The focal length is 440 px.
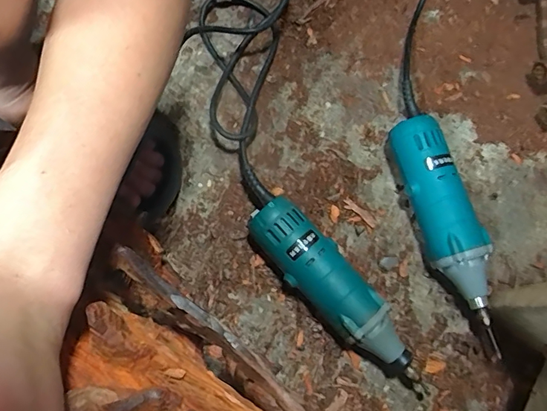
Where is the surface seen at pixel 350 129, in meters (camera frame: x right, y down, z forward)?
(0.086, -0.085, 0.488)

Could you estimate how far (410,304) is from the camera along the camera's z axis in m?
0.45

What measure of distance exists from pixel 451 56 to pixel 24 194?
469 millimetres

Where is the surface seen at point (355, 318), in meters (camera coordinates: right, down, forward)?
(0.074, 0.101, 0.395)

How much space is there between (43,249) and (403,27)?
0.47m

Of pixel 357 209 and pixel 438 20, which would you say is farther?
pixel 438 20

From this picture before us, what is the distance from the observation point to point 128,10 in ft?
0.75

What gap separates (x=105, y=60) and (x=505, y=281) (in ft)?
1.39

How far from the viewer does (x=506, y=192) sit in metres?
0.47

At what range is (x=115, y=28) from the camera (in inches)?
8.94

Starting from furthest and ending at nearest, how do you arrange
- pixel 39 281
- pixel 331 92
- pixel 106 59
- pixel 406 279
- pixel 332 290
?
pixel 331 92, pixel 406 279, pixel 332 290, pixel 106 59, pixel 39 281

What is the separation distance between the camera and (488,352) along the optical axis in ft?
1.43

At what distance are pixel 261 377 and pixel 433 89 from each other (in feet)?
1.30

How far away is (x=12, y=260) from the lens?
177mm

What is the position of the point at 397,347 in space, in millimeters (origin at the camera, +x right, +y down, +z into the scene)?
(113, 128, 398)

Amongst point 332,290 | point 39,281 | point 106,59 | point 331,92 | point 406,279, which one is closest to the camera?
point 39,281

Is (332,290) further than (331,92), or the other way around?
(331,92)

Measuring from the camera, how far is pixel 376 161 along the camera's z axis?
48.1 centimetres

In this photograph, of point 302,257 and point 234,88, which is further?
point 234,88

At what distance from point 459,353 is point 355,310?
0.13 meters

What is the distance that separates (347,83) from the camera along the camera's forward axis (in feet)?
1.64

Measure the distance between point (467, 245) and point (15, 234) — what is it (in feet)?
1.20

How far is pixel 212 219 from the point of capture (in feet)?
1.54
